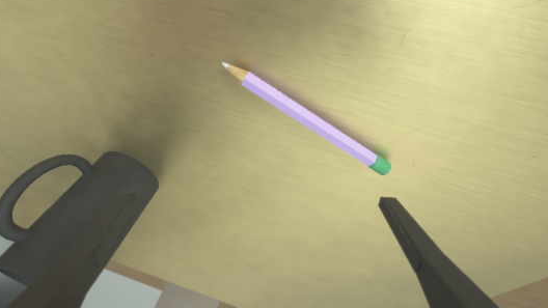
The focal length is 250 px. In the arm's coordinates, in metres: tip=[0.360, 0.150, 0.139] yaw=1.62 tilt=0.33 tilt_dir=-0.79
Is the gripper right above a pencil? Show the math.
Pencil: at (310, 119)
Where the gripper would land: (285, 111)
Gap right in the image: about 0.016 m
Gap up in the image: about -0.004 m
Image right, in the arm's axes = (cos(yaw), sin(yaw)) = (cos(1.62), sin(1.62)) = (-0.049, 0.999)
Image up, in the arm's axes = (-sin(yaw), cos(yaw)) = (-0.999, -0.049)
Move = gap right * image right + gap up * image up = 0.016 * (-0.049, 0.999) + (-0.004) * (-0.999, -0.049) = (0.003, 0.016) m
New position = tip + move = (0.360, 0.150) + (0.003, 0.016) = (0.363, 0.166) m
Length of the move = sqrt(0.003^2 + 0.016^2) = 0.016 m
Lined up (within 0.02 m)? 0.016 < 0.02, so yes
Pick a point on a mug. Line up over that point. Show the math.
Mug: at (68, 211)
Where the gripper would land: (285, 111)
Gap right in the image: about -0.163 m
Gap up in the image: about -0.097 m
Image right, in the arm's axes = (cos(yaw), sin(yaw)) = (cos(1.62), sin(1.62)) = (-0.049, 0.999)
Image up, in the arm's axes = (-sin(yaw), cos(yaw)) = (-0.999, -0.049)
Move = gap right * image right + gap up * image up = -0.163 * (-0.049, 0.999) + (-0.097) * (-0.999, -0.049) = (0.105, -0.158) m
New position = tip + move = (0.360, 0.150) + (0.105, -0.158) = (0.465, -0.008) m
Length of the move = sqrt(0.105^2 + (-0.158)^2) = 0.190 m
Lined up to begin with (within 0.02 m)? 0.190 >= 0.02, so no
